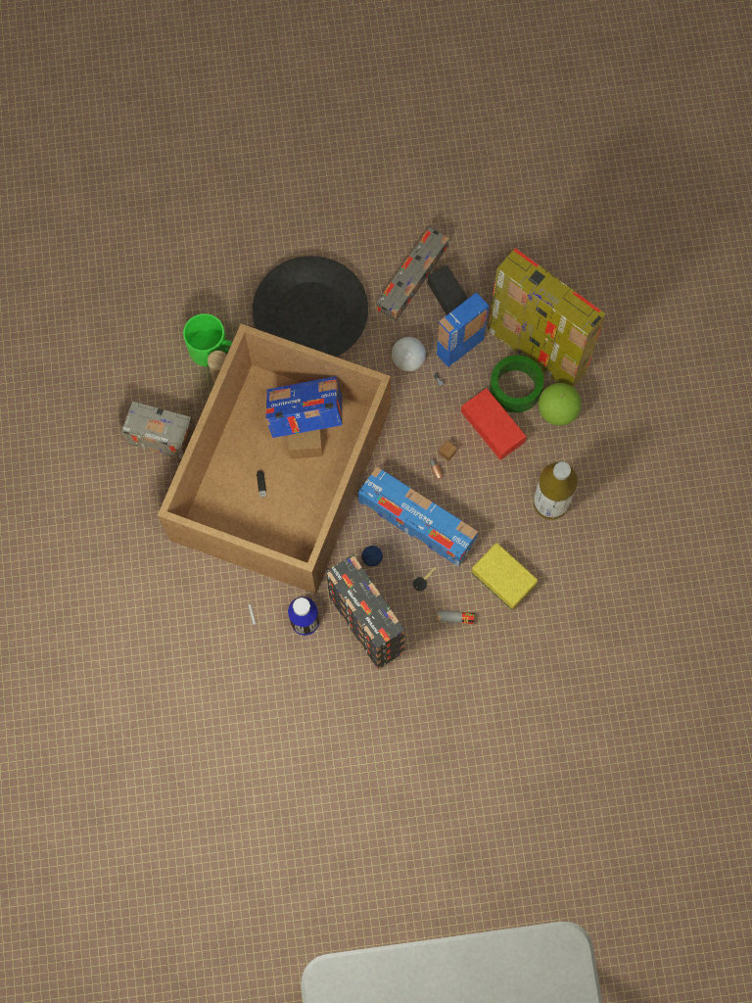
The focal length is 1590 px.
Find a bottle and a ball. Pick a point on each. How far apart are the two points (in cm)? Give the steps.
Bottle: at (555, 491), depth ≈ 288.9 cm
Ball: at (408, 354), depth ≈ 306.7 cm
Gap across the image ≈ 37.5 cm
Depth gap = 306.7 - 288.9 = 17.8 cm
Straight-line distance = sqrt(gap across the image^2 + depth gap^2) = sqrt(37.5^2 + 17.8^2) = 41.5 cm
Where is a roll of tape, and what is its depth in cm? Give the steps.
Position in the image: (524, 367)
Edges: (516, 356), (516, 412)
Apparent size = 412 - 356 = 56 px
Physical size ≈ 11.1 cm
Distance from the camera = focal length * physical size / apparent size = 1590 * 11.1 / 56 = 315.2 cm
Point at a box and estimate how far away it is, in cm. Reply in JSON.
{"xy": [462, 329], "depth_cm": 299.0}
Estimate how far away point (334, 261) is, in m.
3.17
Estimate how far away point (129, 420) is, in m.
3.02
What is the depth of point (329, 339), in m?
3.14
